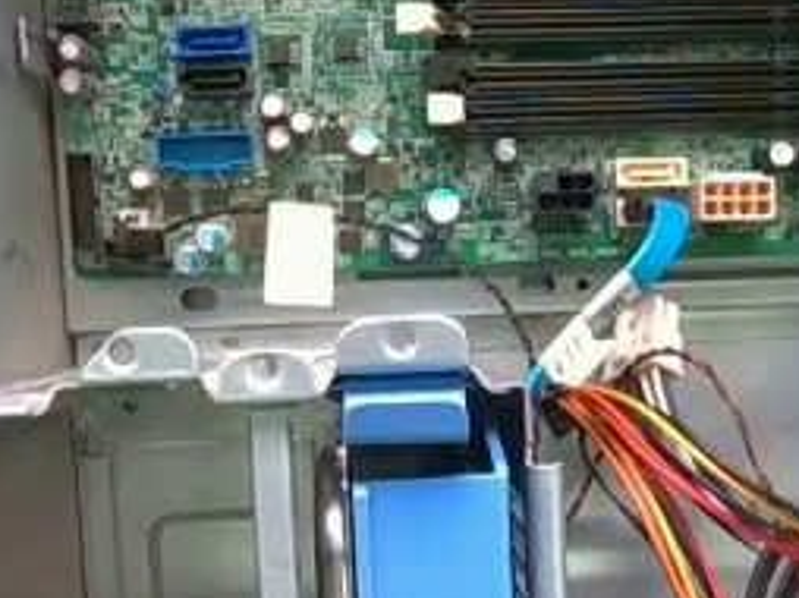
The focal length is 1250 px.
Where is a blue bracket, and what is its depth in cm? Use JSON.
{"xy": [432, 524], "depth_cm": 17.0}
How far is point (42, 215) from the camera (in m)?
0.291
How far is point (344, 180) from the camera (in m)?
0.302
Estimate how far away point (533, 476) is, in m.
0.180
